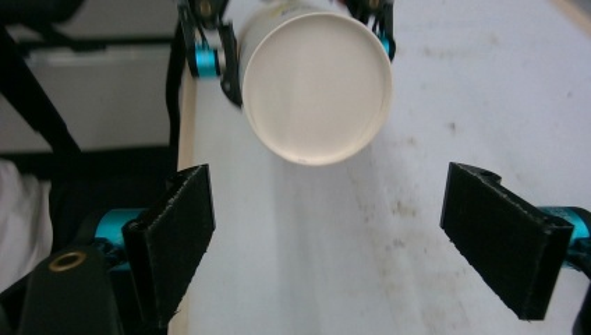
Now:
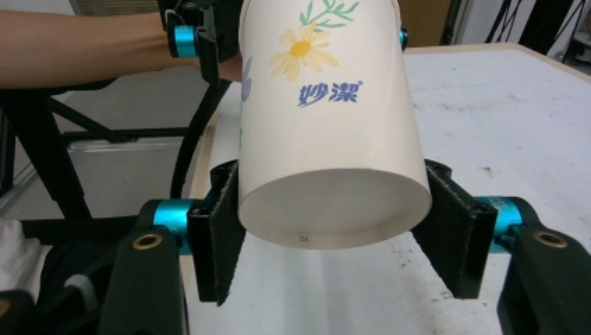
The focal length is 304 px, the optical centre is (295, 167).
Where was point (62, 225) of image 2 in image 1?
[51, 161]
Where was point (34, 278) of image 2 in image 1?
[44, 217]
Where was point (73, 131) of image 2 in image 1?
[29, 41]
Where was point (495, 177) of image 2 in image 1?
[457, 136]
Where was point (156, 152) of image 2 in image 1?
[130, 66]
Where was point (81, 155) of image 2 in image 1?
[45, 70]
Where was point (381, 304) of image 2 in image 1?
[345, 252]
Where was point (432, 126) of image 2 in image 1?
[411, 75]
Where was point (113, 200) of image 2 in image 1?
[92, 119]
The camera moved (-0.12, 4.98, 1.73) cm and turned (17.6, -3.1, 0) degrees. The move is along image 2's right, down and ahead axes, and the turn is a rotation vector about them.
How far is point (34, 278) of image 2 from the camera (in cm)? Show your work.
Same point in image 1: (44, 217)
Lens distortion: small
Without the rotation = (44, 217) rotated by (-17.6, 3.1, 0) degrees = (47, 317)
Shift in y = 317 - 278 = 39 px
Pixels from centre = 317 - 167 = 150 px
Depth = (focal length · move down - pixels from centre · move ahead) / shift = (304 · 4.98 - 150 · 1.73) / 39 = (1513.92 - 259.5) / 39 = 1254.42 / 39 = 32.2 cm
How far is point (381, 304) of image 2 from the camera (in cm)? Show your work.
Same point in image 1: (345, 252)
Lens distortion: small
Without the rotation = (345, 252) rotated by (-17.6, 3.1, 0) degrees = (371, 368)
Shift in y = 368 - 304 = 64 px
Pixels from centre = 368 - 167 = 201 px
Depth = (focal length · move down - pixels from centre · move ahead) / shift = (304 · 4.98 - 201 · 1.73) / 64 = (1513.92 - 347.73) / 64 = 1166.19 / 64 = 18.2 cm
